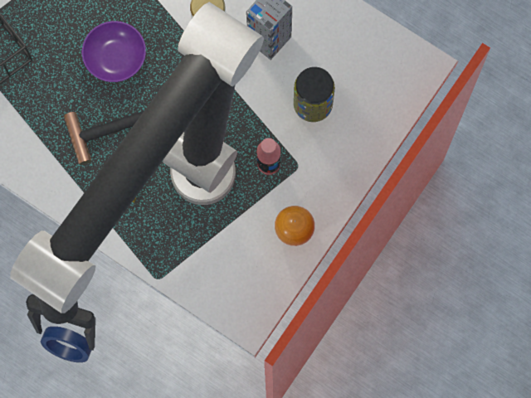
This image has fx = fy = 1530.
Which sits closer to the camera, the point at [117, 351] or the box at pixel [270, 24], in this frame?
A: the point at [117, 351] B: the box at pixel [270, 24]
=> B: the box at pixel [270, 24]
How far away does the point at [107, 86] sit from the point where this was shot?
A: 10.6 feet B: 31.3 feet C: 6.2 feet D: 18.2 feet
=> A: 10.6 feet
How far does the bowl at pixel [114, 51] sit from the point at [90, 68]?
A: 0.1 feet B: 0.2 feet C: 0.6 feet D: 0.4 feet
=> B: 0.2 feet
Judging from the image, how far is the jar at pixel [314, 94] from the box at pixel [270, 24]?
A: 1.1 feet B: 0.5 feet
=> B: 0.5 feet
